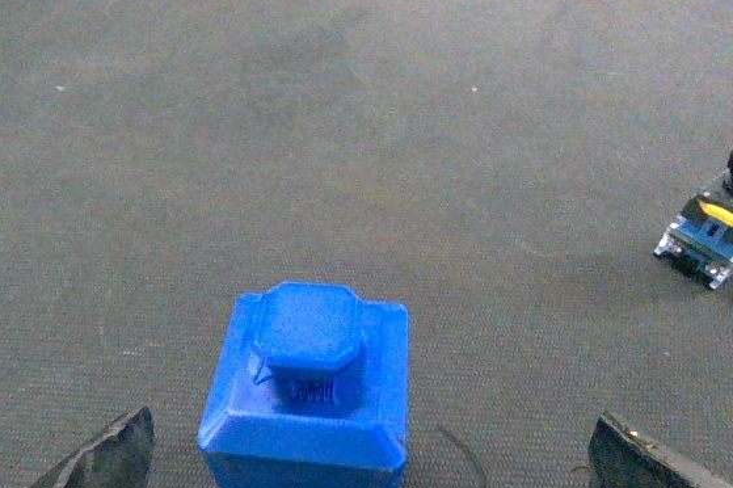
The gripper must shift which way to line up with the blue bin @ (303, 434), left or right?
left

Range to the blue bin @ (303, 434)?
~11 cm

